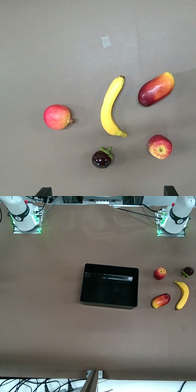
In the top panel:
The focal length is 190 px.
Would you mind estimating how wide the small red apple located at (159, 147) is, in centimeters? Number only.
7.3

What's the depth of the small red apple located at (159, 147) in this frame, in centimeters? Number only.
55.6

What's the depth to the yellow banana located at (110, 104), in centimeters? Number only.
57.1

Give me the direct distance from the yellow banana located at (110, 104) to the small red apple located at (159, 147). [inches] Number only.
7.6

